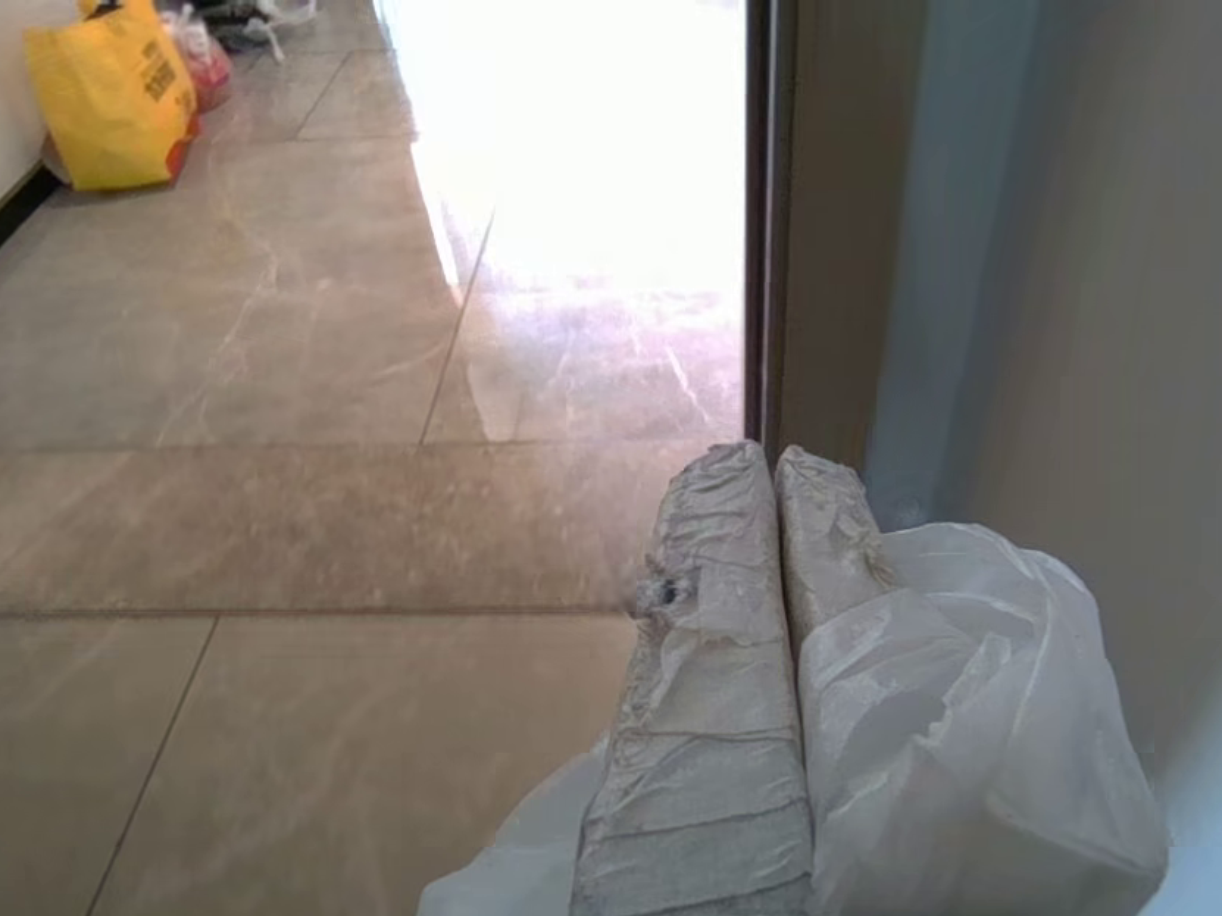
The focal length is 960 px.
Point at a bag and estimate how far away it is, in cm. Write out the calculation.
Position in the image: (112, 83)
Endpoints: (46, 121), (188, 78)
Apparent size = √((188 - 46)² + (121 - 78)²) = 148 px
Physical size ≈ 24.5 cm
Distance from the camera = focal length · physical size / apparent size = 960 · 24.5 / 148 = 158.9 cm
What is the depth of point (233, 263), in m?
1.44
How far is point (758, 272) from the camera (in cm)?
74.7
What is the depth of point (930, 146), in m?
0.61
